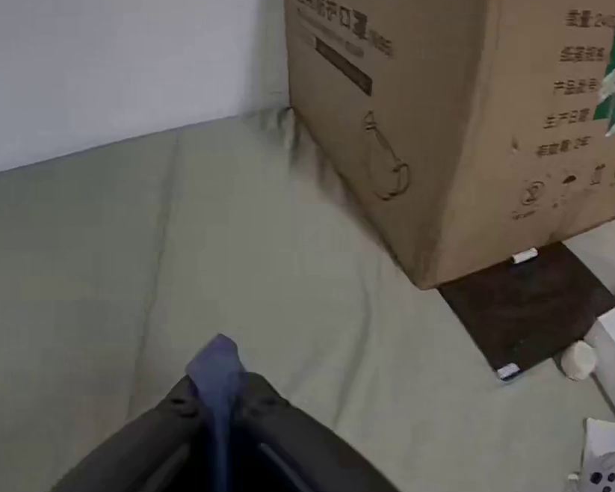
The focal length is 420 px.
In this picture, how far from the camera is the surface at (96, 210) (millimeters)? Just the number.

694

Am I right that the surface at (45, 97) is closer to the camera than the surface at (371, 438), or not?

Nope.

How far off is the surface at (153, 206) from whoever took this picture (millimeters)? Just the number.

703

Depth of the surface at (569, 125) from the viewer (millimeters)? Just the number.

467

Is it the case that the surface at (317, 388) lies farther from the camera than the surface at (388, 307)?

Nope.

